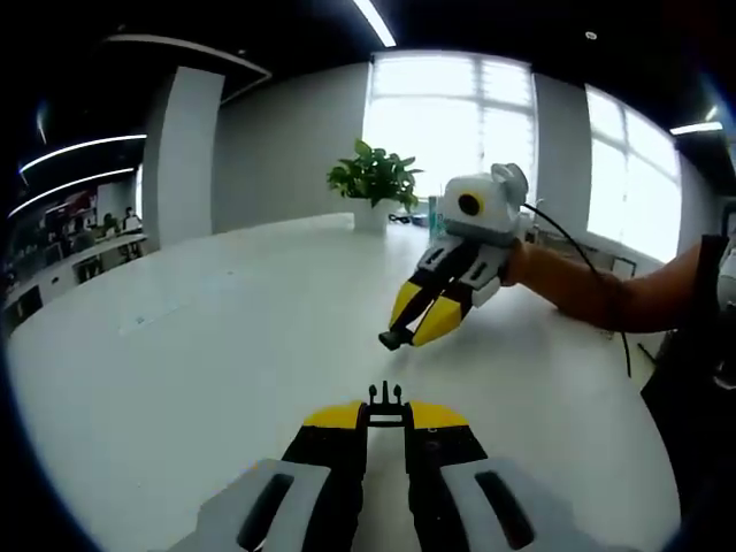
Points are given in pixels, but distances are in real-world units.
how far between the spot at pixel (319, 306) and the spot at pixel (556, 273)
Round it. 32 centimetres
Who's farther from the camera here, the green plant or the spot at pixel (361, 405)? the green plant
how far is it the spot at pixel (549, 242) to the spot at pixel (467, 94)
Round it. 163 centimetres
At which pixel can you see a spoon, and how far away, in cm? not visible
